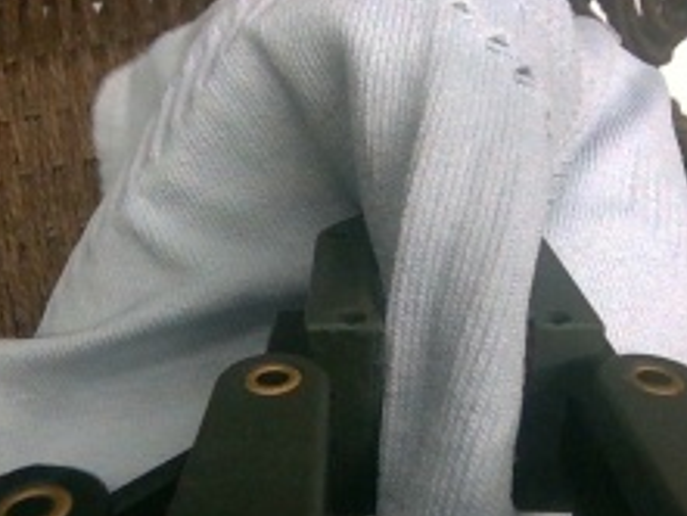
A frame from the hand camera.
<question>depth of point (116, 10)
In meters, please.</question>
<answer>around 0.271 meters</answer>
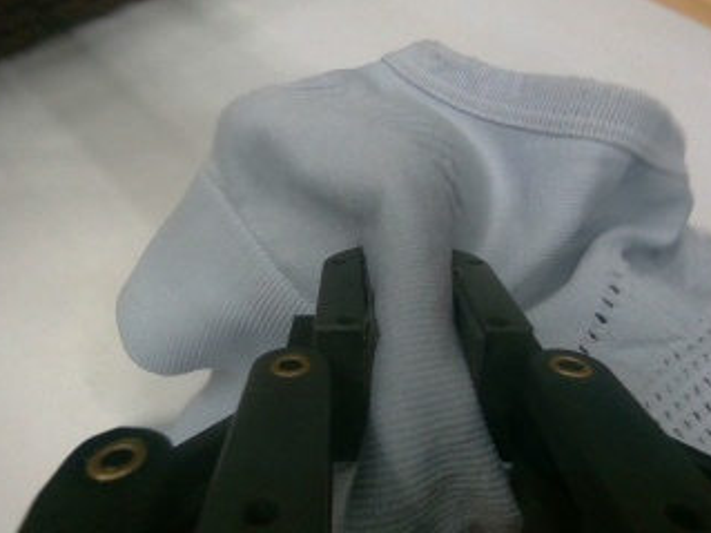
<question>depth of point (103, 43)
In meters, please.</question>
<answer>around 0.290 meters</answer>
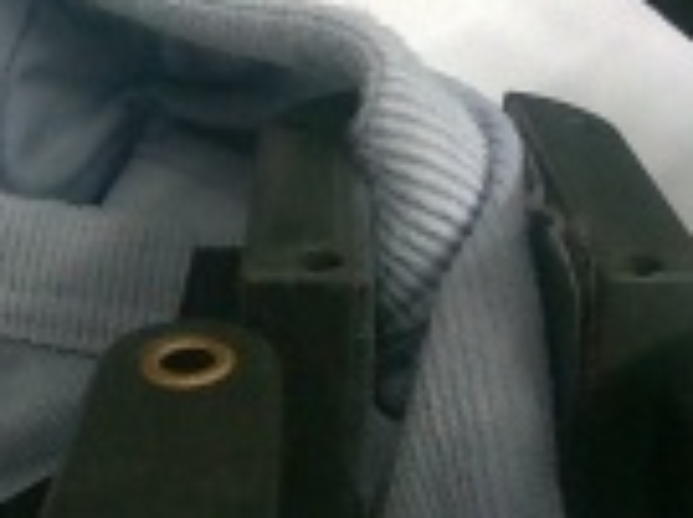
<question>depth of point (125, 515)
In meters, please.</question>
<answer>around 0.061 meters</answer>
